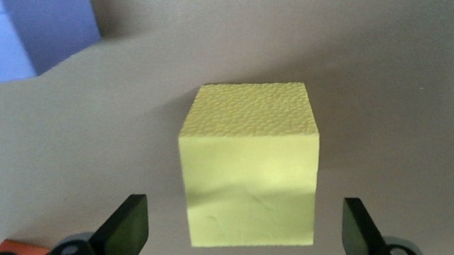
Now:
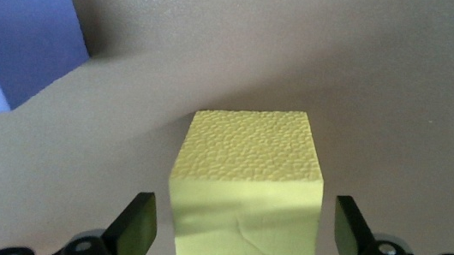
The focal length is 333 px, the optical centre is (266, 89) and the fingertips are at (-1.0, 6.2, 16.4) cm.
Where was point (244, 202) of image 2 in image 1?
[248, 157]
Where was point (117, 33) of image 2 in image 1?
[126, 13]
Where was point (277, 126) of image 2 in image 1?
[276, 94]
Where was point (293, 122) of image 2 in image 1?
[291, 91]
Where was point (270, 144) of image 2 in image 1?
[270, 108]
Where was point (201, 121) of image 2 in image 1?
[206, 93]
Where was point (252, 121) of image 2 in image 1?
[253, 91]
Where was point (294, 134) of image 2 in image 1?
[292, 100]
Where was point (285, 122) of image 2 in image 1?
[284, 91]
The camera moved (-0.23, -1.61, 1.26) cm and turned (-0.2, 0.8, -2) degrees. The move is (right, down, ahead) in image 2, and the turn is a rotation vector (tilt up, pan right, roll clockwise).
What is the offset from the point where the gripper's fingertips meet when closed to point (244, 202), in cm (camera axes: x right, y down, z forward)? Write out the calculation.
In image 1: (248, 157)
Lens distortion: small
With the camera's turn undone = (248, 157) rotated by (0.2, -0.8, 2) degrees = (241, 155)
Disparity in y = 155 - 202 = -47 px
Pixels from centre = 155 - 89 = 66 px
Depth = (focal length * move down - pixels from centre * move ahead) / disparity = (333 * (-1.61) - 66 * 1.26) / (-47) = (-536.13 - 83.16) / (-47) = -619.29 / (-47) = 13.2 cm
Right of the camera = (x - centre x) * depth / focal length = (244 - 266) * 13.2 / 333 = -0.9 cm
Down from the camera = (y - centre y) * depth / focal length = (202 - 89) * 13.2 / 333 = 4.5 cm
From the fingertips = (right, down, depth) - fingertips = (-0.9, 4.5, 13.2) - (-1.0, 6.2, 16.4) = (0.1, -1.7, -3.2) cm
Between the fingers? no
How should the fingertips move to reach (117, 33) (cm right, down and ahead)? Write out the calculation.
In image 1: (126, 13)
Lens distortion: small
With the camera's turn undone = (126, 13) rotated by (0.2, -0.8, 2) degrees = (123, 6)
Disparity in y = 6 - 33 = -27 px
Pixels from centre = 6 - 89 = -83 px
Depth = (focal length * move down - pixels from centre * move ahead) / disparity = (333 * (-1.61) - (-83) * 1.26) / (-27) = (-536.13 - (-104.58)) / (-27) = -431.55 / (-27) = 16.0 cm
Right of the camera = (x - centre x) * depth / focal length = (117 - 266) * 16.0 / 333 = -7.2 cm
Down from the camera = (y - centre y) * depth / focal length = (33 - 89) * 16.0 / 333 = -2.7 cm
From the fingertips = (right, down, depth) - fingertips = (-7.2, -2.7, 16.0) - (-1.0, 6.2, 16.4) = (-6.2, -8.9, -0.4) cm
Between the fingers? no
